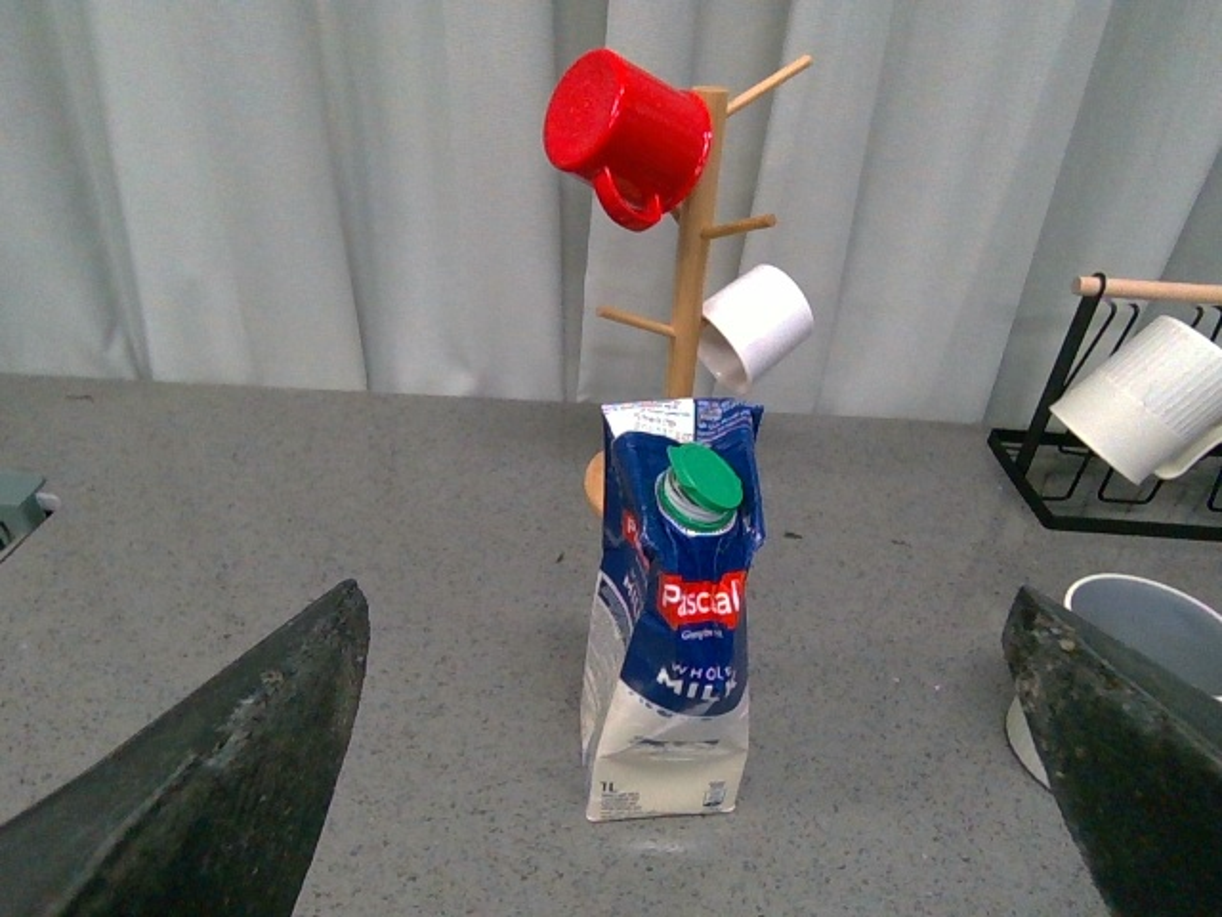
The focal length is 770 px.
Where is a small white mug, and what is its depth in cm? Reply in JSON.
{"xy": [1148, 409], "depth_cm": 51.8}
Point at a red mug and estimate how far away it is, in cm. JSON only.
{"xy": [631, 132], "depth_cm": 39.9}
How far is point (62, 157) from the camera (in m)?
0.62
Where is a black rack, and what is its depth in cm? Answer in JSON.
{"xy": [1066, 486], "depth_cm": 63.3}
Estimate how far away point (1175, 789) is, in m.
0.07
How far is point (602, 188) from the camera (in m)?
0.41
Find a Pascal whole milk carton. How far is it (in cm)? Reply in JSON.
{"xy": [663, 688], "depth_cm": 29.2}
